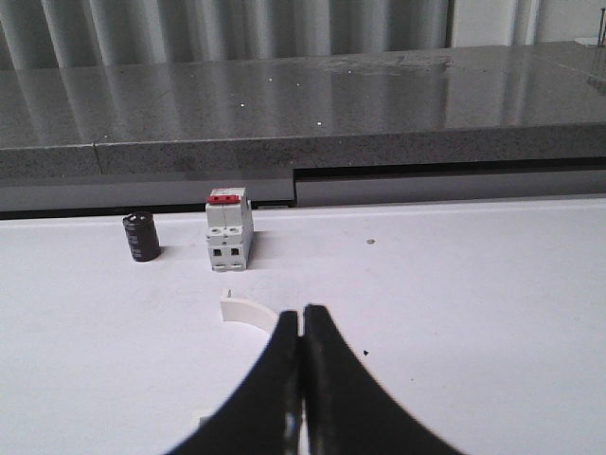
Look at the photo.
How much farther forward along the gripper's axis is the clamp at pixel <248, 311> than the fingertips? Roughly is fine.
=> I'd say 24 centimetres.
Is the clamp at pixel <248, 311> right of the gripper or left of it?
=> Left!
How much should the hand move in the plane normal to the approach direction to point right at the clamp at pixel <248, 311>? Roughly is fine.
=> It's 5 centimetres left and 14 centimetres down in the gripper's frame.
